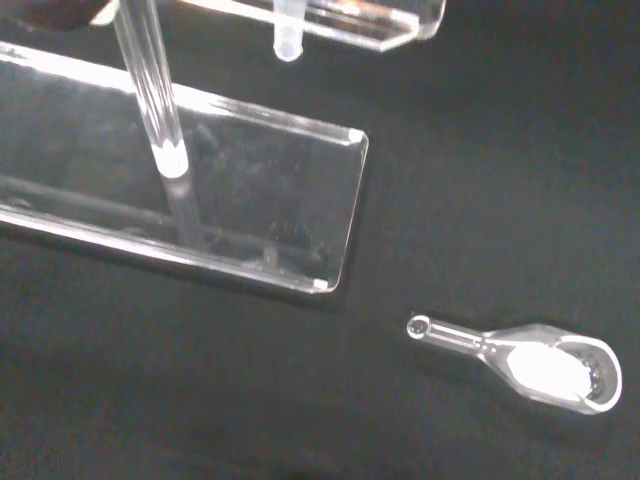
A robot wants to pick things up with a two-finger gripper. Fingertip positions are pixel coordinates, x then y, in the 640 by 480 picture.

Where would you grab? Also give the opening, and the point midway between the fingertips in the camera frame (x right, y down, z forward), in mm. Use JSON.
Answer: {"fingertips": [[526, 405], [551, 306]], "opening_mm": 54, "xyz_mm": [109, 57, 310]}

